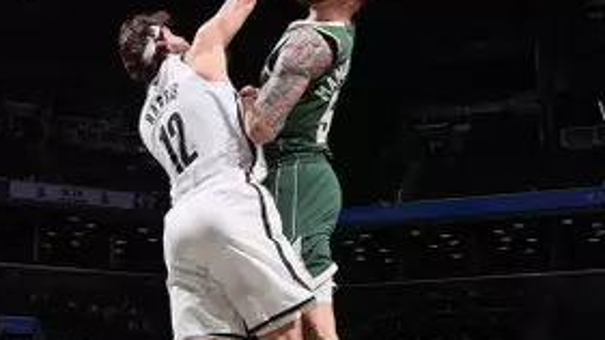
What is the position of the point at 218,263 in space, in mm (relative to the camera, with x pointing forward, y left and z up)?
(5091, 334, -372)

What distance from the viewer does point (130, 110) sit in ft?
138

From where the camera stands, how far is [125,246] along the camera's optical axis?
144ft

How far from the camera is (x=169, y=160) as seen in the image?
546 centimetres

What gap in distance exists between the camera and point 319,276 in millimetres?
5712

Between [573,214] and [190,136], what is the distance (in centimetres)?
3475

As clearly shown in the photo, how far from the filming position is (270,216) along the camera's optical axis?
5.20 m

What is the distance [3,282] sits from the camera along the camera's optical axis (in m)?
40.7

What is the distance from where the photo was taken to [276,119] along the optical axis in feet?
17.0

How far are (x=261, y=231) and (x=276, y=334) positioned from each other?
0.41 meters

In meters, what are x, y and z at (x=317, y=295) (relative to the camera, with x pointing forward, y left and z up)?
(5.65, -0.07, -0.55)

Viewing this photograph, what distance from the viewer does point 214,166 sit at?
525 cm

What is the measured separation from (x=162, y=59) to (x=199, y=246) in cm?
98

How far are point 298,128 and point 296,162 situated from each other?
0.51ft

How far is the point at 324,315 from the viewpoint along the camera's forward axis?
18.3 ft

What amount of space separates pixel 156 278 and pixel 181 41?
3725cm

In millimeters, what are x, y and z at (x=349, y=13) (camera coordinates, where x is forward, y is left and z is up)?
(5839, -214, 707)
